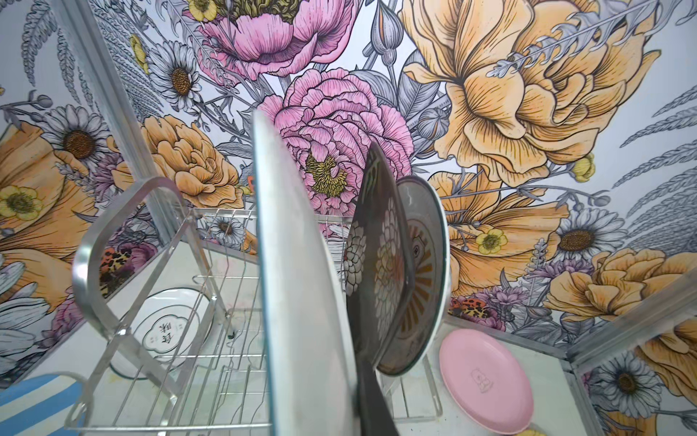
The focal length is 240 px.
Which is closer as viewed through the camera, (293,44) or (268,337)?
(268,337)

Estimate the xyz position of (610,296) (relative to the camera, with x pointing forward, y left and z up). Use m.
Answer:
(0.521, -0.576, -0.130)

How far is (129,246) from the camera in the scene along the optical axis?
66.8cm

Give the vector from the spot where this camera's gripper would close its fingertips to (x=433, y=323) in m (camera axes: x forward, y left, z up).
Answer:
(0.092, -0.071, -0.016)

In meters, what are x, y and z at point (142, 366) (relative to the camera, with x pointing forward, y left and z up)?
(0.268, 0.219, -0.139)

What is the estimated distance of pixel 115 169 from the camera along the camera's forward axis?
58.9 centimetres

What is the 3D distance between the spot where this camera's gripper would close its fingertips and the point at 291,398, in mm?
42

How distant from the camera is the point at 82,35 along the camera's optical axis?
1.510 feet

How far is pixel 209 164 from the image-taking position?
0.60 m

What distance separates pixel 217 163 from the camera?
59.2 centimetres

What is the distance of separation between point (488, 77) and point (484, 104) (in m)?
0.04

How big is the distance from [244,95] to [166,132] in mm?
247

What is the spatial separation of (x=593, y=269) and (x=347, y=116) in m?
0.57

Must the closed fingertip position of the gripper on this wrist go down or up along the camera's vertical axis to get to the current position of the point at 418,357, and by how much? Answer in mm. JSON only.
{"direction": "down", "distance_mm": 43}

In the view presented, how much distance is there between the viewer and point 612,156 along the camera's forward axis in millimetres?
379

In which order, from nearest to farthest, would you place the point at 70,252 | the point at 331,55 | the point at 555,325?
the point at 331,55
the point at 70,252
the point at 555,325

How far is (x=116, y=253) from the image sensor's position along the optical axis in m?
0.64

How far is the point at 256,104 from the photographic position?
0.48 meters

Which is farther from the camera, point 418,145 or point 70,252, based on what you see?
point 70,252

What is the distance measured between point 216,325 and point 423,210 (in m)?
0.56

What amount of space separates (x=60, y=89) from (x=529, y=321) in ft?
3.70

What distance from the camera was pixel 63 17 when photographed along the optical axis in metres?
0.44

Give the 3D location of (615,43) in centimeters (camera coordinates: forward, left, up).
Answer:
(31.2, -34.9, 22.4)

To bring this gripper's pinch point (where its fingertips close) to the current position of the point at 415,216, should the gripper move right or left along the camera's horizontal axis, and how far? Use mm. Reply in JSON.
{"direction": "right", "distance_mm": 75}

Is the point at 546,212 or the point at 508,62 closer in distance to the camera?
the point at 508,62

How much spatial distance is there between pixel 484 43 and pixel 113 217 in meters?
0.49

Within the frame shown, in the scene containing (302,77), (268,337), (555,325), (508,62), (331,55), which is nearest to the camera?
(268,337)
